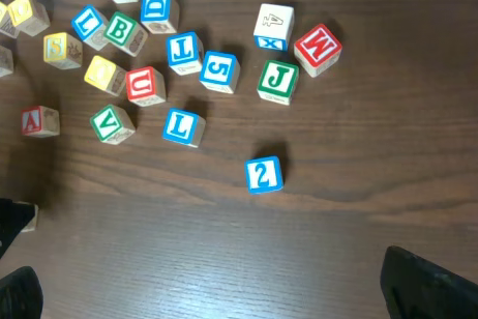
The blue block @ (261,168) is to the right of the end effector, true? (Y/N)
Y
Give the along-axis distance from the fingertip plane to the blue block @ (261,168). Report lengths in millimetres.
199 millimetres
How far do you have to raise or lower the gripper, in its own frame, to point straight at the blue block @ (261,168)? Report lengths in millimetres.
down: 58 millimetres
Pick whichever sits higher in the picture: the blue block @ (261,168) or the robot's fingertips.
the blue block @ (261,168)
